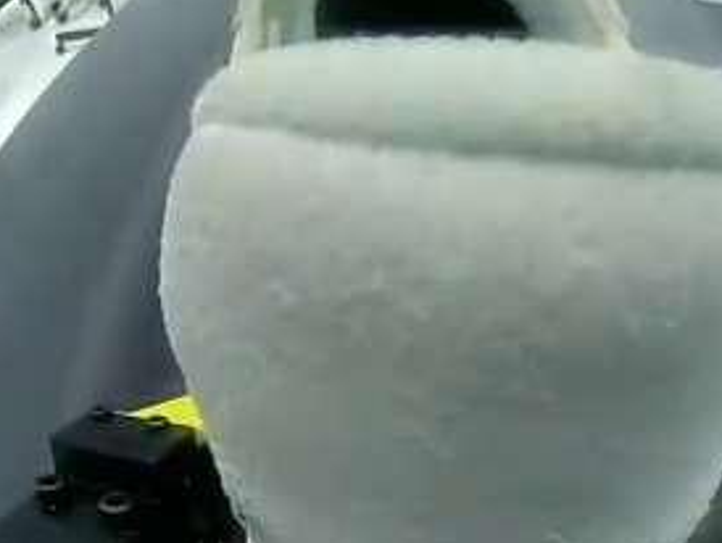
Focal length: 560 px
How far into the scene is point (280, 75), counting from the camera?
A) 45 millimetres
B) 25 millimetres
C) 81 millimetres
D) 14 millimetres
A)
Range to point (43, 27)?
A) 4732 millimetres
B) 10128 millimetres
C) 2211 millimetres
C)
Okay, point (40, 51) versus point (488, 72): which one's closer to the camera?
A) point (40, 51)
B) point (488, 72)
B)
